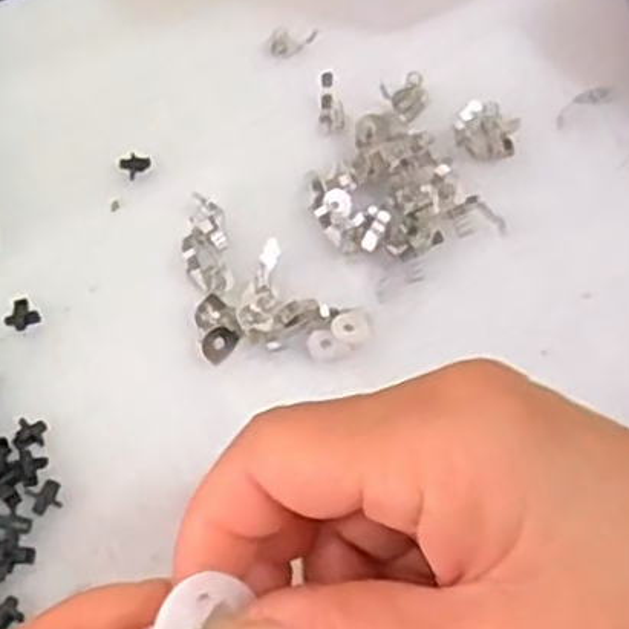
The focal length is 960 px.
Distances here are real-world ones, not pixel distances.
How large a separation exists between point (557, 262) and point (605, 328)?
0.027 metres

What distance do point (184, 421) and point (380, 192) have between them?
106 mm

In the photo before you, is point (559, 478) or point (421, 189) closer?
point (559, 478)

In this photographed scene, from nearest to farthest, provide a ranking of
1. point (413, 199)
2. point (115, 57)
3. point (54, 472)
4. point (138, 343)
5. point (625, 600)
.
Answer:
point (625, 600) < point (54, 472) < point (138, 343) < point (413, 199) < point (115, 57)

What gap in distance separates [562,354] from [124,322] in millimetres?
136

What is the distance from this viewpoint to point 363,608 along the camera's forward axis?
183mm

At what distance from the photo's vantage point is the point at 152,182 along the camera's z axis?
0.334 meters

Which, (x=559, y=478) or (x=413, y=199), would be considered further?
(x=413, y=199)

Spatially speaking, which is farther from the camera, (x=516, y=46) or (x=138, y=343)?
(x=516, y=46)

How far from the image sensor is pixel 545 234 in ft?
1.070

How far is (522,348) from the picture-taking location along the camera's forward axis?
0.304 m

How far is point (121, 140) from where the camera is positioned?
345 mm

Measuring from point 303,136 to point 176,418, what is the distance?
0.119 meters

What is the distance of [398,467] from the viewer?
172 mm

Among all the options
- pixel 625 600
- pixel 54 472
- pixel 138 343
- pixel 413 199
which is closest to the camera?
pixel 625 600

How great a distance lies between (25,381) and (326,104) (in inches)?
5.91

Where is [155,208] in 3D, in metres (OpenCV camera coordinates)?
(-0.055, -0.036, 0.328)

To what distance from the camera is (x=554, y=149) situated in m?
0.349

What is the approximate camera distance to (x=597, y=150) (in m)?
0.349

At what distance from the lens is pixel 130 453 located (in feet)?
0.907

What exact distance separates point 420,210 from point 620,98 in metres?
0.089

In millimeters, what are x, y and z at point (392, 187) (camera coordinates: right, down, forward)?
(26, -42, 332)

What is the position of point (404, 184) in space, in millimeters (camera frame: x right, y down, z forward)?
(30, -43, 332)
